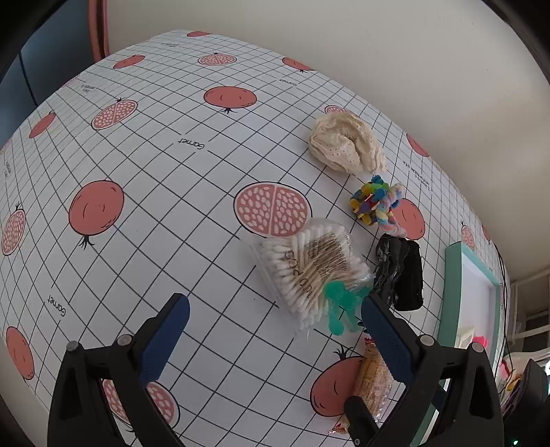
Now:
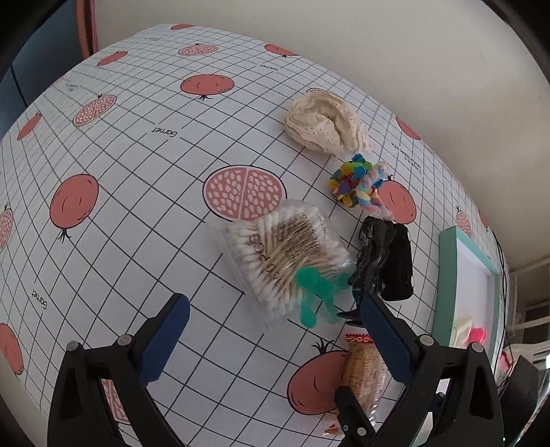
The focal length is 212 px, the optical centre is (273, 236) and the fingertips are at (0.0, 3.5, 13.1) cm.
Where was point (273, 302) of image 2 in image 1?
[304, 313]
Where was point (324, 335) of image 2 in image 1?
[344, 342]
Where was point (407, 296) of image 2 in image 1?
[417, 307]
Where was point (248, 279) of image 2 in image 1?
[282, 292]
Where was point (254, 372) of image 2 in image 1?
[281, 377]
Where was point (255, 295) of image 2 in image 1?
[288, 306]
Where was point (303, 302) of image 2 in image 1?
[329, 313]
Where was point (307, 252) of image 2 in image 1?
[335, 268]
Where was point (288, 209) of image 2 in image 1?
[318, 228]
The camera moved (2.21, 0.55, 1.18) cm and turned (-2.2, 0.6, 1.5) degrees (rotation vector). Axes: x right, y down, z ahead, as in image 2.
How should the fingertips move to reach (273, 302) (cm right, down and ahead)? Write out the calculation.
Same point in image 1: (304, 313)
Lens distortion: too large to triangulate
Depth ≈ 13.3 cm
Right of the camera = (x − centre x) × depth / focal length = (273 − 273) × 13.3 / 212 = 0.0 cm
Down from the camera = (y − centre y) × depth / focal length = (302 − 236) × 13.3 / 212 = 4.1 cm
Offset = (right, down, depth) − fingertips = (0.0, 4.1, 13.3) − (0.0, 3.5, 13.1) = (0.0, 0.6, 0.2) cm
If I closed now, would that point be between the fingertips? yes
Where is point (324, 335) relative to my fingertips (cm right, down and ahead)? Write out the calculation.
Same point in image 1: (344, 342)
Lens distortion: too large to triangulate
Depth ≈ 15.5 cm
Right of the camera ≈ 4.2 cm
Down from the camera ≈ 8.0 cm
Offset = (right, down, depth) − fingertips = (4.2, 8.0, 15.5) − (0.0, 3.5, 13.1) = (4.2, 4.5, 2.4) cm
If I closed now, would that point be between the fingertips? no
